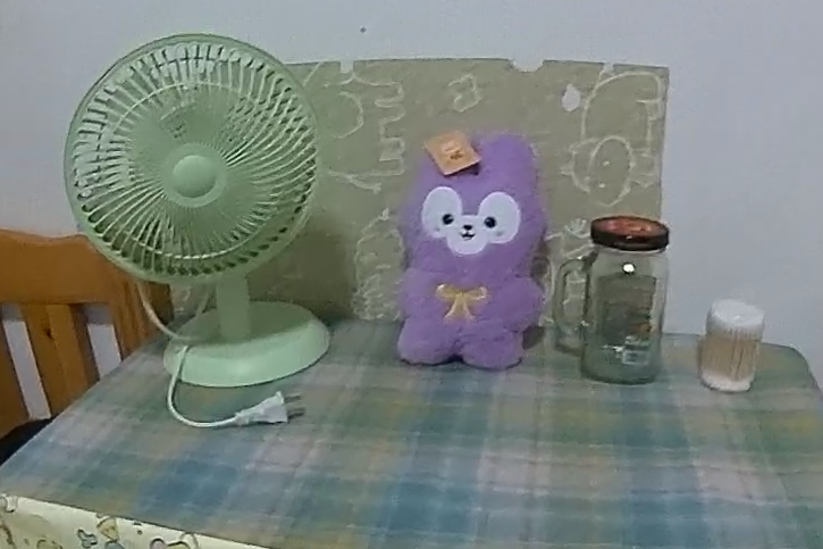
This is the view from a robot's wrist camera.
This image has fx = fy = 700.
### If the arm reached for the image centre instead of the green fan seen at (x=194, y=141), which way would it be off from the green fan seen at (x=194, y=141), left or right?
right

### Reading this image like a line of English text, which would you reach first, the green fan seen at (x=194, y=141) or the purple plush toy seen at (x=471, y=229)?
the green fan

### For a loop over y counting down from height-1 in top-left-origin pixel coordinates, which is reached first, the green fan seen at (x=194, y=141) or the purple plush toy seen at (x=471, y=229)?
the purple plush toy

